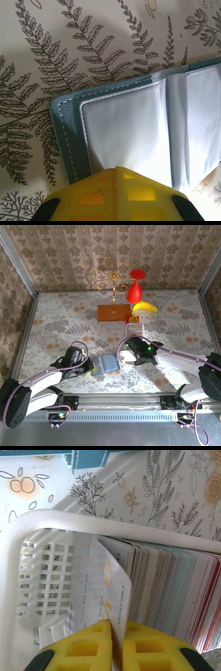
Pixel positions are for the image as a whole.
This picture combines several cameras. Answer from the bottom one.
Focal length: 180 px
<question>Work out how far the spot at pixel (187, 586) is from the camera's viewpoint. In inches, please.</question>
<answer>The depth is 4.4 in.</answer>
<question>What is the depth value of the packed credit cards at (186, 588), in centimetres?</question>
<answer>11.3 cm or so.</answer>
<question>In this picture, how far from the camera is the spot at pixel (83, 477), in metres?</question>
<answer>Around 0.121 m.</answer>
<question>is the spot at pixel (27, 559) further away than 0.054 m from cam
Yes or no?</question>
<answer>Yes.</answer>
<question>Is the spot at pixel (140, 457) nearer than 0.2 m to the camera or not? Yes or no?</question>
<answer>Yes.</answer>
